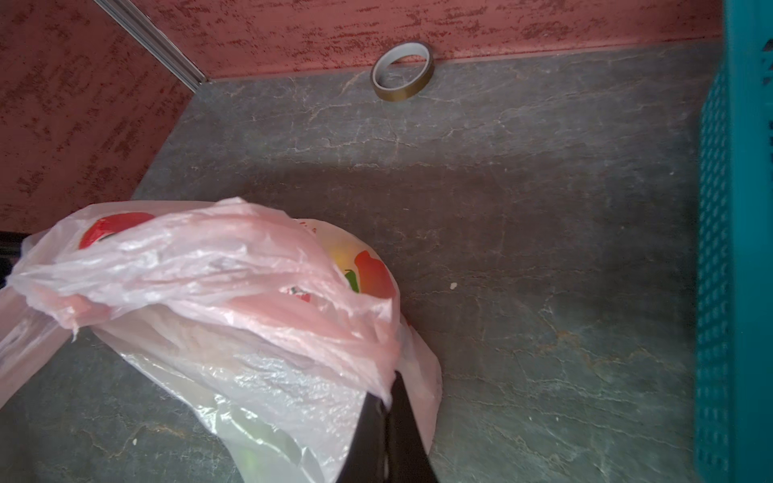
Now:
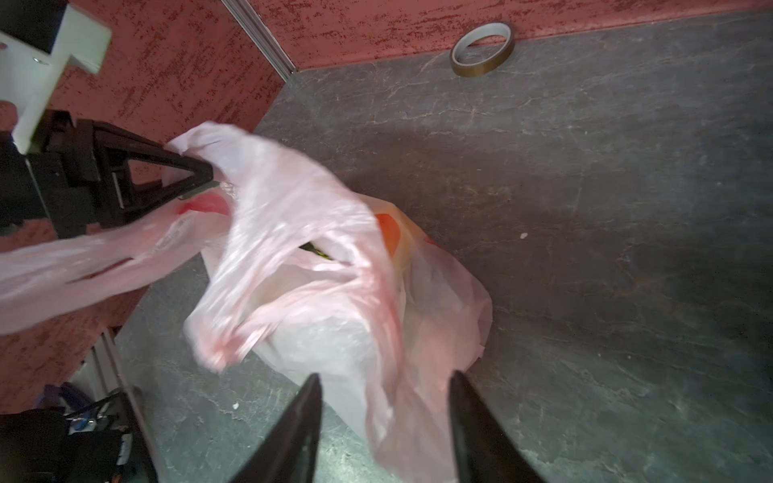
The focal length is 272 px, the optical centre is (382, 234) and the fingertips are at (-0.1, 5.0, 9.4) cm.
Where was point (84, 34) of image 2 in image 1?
out of view
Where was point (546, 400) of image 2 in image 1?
[483, 474]
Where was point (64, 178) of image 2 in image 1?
out of view
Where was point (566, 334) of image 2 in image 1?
[499, 397]
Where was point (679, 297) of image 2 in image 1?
[596, 350]
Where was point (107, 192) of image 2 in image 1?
out of view
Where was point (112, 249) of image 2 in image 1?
out of view
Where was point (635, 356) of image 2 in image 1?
[562, 418]
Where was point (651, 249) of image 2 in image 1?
[569, 298]
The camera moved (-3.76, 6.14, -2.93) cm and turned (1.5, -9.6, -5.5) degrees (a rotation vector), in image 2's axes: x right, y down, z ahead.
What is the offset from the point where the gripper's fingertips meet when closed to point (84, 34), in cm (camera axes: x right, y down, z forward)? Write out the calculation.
Match in image 1: out of view, so can't triangulate
Estimated depth ≈ 16.8 cm
Right of the camera ≈ -18.5 cm
Down from the camera ≈ -11.6 cm
Offset = (right, down, depth) - fingertips = (-18.5, -11.6, 16.8) - (-0.1, 5.0, 9.4) = (-18.4, -16.6, 7.4) cm
Would closing now pinch that exact spot? no
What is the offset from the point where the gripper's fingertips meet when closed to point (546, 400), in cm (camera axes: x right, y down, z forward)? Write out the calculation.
Match in image 1: (483, 474)
Lens distortion: small
With the camera's turn undone = (483, 474) rotated by (-1.5, 9.6, 5.5) degrees = (515, 518)
Shift in y = 518 - 400 = 118 px
Pixels from centre = 518 - 234 = 284 px
Depth = (focal length · move down - pixels from centre · move ahead) / shift = (272 · 6.14 - 284 · (-2.93)) / 118 = (1670.08 - (-832.12)) / 118 = 2502.2 / 118 = 21.2 cm
Right of the camera ≈ 12.8 cm
Down from the camera ≈ 12.2 cm
Offset = (right, down, depth) - fingertips = (12.8, 12.2, 21.2) - (-0.1, 5.0, 9.4) = (12.9, 7.2, 11.8) cm
Would closing now pinch that exact spot? no
